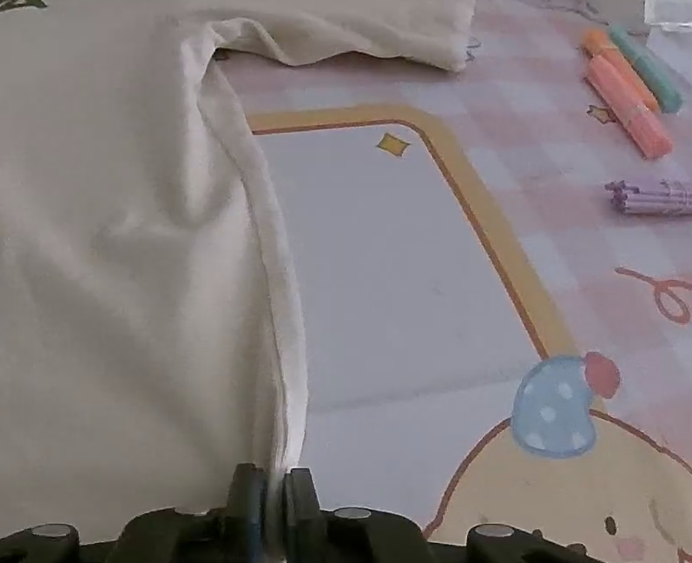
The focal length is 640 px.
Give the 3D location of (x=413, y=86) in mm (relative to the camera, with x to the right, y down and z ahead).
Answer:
(33, -92, 298)

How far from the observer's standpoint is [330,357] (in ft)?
0.632

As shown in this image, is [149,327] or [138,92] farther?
[138,92]

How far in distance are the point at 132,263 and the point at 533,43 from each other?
26.5 centimetres

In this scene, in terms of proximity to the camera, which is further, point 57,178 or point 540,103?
point 540,103

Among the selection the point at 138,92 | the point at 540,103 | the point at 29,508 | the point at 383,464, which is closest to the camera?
the point at 29,508

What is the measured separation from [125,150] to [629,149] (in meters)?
0.230

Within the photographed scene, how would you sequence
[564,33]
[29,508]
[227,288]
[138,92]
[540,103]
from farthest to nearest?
[564,33] > [540,103] > [138,92] > [227,288] > [29,508]

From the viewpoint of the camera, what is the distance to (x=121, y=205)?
22.3cm

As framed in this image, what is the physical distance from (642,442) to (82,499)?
0.549 ft

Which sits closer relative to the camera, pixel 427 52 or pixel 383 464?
pixel 383 464

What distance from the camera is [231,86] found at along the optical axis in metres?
0.280

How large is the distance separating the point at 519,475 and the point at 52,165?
0.661 feet

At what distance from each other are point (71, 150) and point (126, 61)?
0.235ft

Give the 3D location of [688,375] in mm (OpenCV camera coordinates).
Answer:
(123, 31, 206)

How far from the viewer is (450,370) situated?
19.5 centimetres

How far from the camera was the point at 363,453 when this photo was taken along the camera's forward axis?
0.174 metres

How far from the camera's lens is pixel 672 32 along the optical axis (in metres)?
0.387

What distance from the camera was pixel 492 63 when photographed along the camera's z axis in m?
0.323

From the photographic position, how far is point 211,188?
0.761 feet

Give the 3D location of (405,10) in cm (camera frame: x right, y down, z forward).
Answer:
(3.7, -15.4, 34.7)

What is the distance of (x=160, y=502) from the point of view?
0.155 meters

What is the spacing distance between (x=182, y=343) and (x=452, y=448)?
8.4 cm
